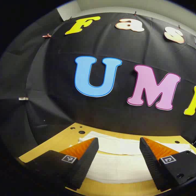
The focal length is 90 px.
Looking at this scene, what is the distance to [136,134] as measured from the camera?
0.617 meters

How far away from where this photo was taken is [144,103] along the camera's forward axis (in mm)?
525

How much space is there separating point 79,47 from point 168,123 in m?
0.974

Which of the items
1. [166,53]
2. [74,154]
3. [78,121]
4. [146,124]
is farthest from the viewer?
[78,121]

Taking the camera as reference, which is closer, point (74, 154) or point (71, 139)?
point (74, 154)

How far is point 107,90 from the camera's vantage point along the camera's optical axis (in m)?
0.569

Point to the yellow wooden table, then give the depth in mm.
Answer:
(54, 142), 470 mm

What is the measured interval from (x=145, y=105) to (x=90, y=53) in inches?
22.87

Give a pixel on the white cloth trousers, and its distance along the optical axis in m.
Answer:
(120, 163), 0.328 m

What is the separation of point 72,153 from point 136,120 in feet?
1.956

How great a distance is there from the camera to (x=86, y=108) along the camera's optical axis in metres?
0.669

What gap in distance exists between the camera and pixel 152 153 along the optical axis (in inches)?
2.89

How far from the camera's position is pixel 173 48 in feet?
1.154

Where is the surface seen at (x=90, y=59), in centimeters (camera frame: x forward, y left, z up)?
(55.5, 6.9, 30.6)

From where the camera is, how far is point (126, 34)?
44.7 cm

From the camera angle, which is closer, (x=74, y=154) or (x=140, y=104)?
(x=74, y=154)

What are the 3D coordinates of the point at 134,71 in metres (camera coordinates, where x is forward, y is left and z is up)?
(0.497, -0.225, 0.195)

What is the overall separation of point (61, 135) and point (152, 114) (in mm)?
707

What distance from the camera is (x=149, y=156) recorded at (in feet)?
0.247
